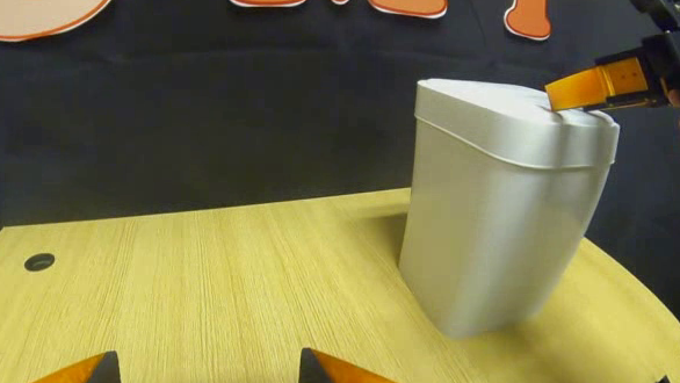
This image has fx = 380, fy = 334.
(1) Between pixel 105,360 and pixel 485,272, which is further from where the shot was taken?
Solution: Pixel 485,272.
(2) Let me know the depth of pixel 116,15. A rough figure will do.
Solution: Approx. 36 cm.
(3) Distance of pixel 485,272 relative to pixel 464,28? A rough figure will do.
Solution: Approx. 46 cm.
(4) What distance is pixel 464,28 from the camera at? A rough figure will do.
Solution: Approx. 58 cm.
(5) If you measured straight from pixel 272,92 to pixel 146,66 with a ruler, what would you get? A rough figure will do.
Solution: Approx. 18 cm.
